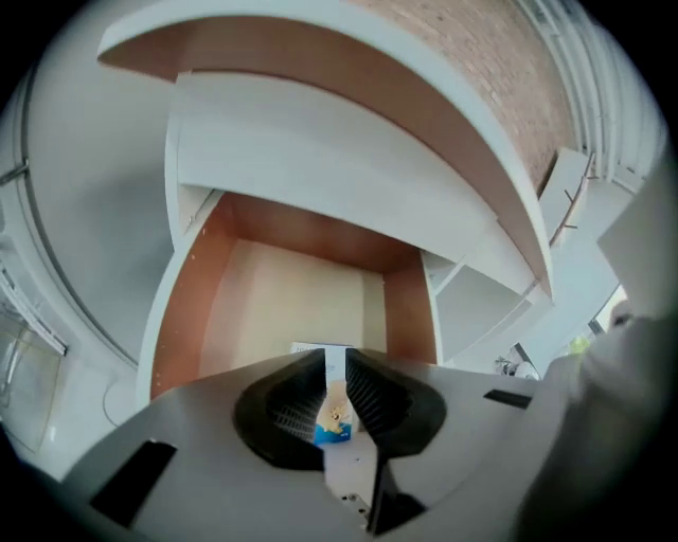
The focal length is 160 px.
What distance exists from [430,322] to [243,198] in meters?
0.288

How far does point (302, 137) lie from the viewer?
0.275 feet

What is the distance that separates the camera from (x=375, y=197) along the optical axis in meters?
0.120

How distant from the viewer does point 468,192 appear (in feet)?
0.387

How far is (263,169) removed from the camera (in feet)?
0.313

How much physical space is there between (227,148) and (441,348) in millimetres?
285

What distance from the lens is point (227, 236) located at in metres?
0.189

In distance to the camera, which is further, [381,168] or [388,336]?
[388,336]

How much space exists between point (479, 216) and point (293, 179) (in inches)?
7.47

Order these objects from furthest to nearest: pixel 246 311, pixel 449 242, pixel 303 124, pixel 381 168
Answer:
pixel 246 311 > pixel 449 242 > pixel 381 168 > pixel 303 124

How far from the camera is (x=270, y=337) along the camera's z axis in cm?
18.7

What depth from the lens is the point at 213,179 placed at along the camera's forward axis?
0.300ft

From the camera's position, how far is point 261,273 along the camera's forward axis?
21.7 centimetres

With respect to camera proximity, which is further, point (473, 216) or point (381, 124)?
point (473, 216)

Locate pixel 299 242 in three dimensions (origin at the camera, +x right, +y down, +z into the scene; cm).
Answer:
(-6.3, -4.4, 24.3)

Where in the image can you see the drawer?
(185, 308)

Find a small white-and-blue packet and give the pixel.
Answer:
[335,421]

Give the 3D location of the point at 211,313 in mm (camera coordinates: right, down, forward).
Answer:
(-162, 54, 167)

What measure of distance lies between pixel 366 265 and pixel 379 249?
44mm
